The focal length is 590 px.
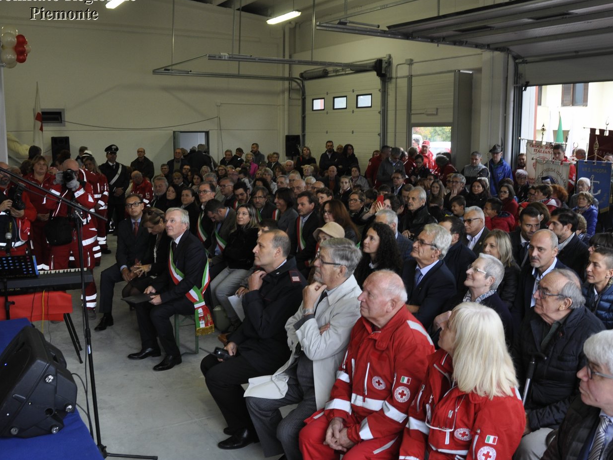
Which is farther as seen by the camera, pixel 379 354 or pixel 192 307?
pixel 192 307

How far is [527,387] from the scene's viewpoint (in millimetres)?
2886

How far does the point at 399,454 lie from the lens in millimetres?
2627

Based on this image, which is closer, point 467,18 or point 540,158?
point 467,18

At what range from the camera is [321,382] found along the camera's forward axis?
3.22 metres

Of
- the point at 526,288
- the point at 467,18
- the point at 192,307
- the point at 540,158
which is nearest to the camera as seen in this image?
the point at 526,288

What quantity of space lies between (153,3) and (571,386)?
645 inches

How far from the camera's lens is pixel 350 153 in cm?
1432

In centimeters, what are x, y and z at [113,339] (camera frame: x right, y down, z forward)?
(-186, 106, 576)

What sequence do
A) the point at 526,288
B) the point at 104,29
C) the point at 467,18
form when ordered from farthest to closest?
1. the point at 104,29
2. the point at 467,18
3. the point at 526,288

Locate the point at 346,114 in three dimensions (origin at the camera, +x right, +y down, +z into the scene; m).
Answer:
(1.09, -3.15, 16.09)

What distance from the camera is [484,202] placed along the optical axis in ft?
25.6

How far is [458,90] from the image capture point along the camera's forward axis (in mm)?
11829

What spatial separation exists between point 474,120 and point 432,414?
10.5m

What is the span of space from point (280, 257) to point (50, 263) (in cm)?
383

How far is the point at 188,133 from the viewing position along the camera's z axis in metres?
17.2

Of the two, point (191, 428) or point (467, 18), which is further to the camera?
point (467, 18)

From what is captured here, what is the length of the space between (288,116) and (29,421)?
54.2 feet

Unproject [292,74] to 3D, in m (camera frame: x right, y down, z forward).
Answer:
(-0.42, -4.79, 18.35)

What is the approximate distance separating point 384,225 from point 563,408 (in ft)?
6.87

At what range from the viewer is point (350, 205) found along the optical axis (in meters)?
7.08

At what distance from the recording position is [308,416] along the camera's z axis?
10.7 feet

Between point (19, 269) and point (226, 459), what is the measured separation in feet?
7.10
